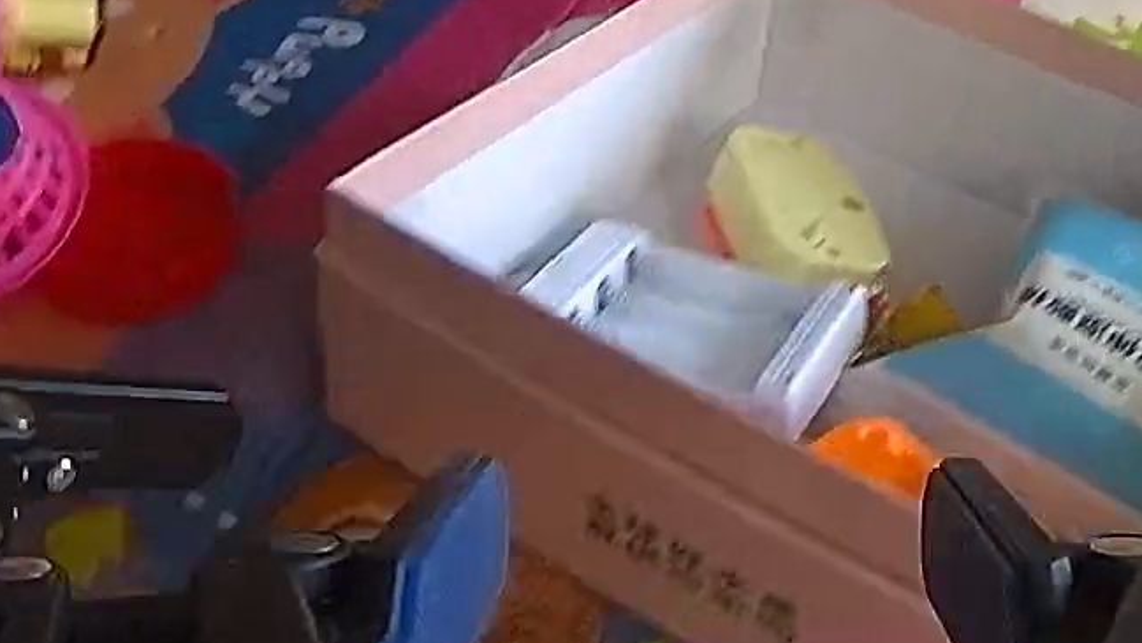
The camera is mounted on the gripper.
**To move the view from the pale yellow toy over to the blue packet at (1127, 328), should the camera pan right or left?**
right

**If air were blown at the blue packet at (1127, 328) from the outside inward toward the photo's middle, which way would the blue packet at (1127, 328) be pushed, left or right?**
left

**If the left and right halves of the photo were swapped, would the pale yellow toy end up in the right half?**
no

